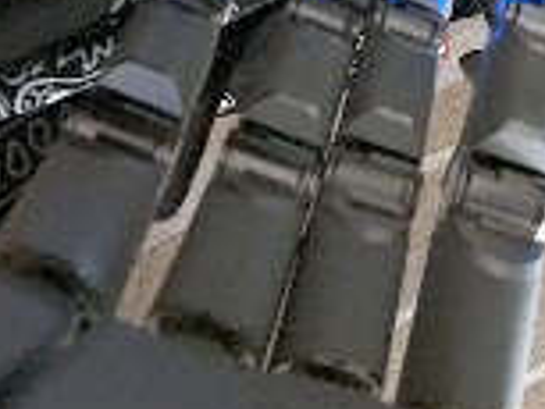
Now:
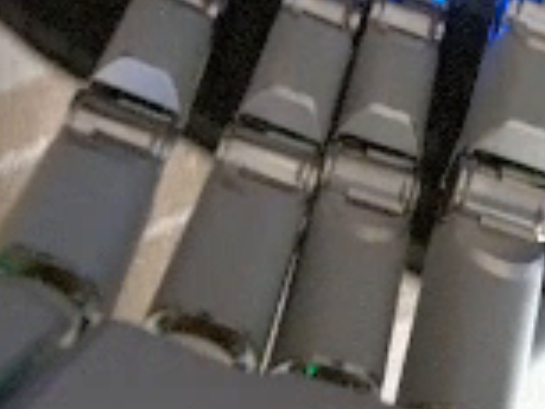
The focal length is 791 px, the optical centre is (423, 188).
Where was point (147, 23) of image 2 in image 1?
on the gripper
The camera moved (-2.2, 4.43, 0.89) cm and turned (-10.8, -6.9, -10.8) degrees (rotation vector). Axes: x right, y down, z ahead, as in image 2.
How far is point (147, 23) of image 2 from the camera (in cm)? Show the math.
Same point in image 1: it moves with the camera, so can't triangulate
Depth ≈ 11.8 cm
